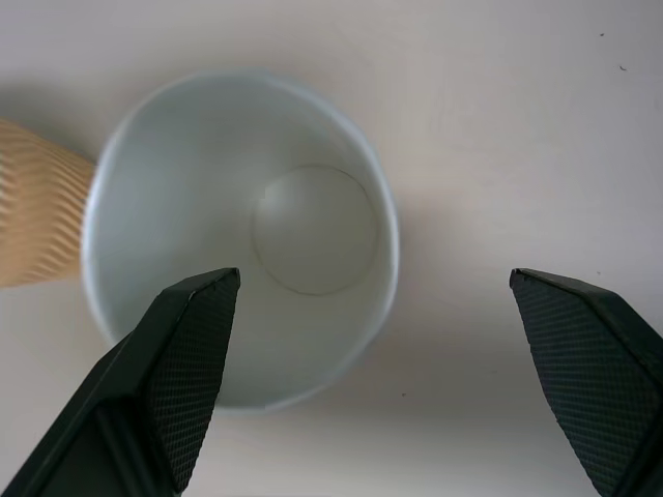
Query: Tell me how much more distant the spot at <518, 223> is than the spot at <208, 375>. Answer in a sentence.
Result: The depth gap between the spot at <208, 375> and the farther spot at <518, 223> is 3.9 inches.
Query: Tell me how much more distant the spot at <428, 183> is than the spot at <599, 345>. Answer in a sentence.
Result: The depth gap between the spot at <599, 345> and the farther spot at <428, 183> is 4.5 inches.
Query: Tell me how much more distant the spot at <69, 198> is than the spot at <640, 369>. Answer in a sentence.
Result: The depth gap between the spot at <640, 369> and the farther spot at <69, 198> is 4.1 inches.
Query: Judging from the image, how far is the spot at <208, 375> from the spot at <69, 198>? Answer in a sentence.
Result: The segment joining the spot at <208, 375> and the spot at <69, 198> has a length of 5.0 inches.
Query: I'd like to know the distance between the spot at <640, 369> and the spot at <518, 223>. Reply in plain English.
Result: Straight-line distance, the spot at <640, 369> to the spot at <518, 223>: 5.0 inches.
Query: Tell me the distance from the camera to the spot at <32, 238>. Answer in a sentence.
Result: Relative to the camera, the spot at <32, 238> sits at a depth of 6.1 inches.
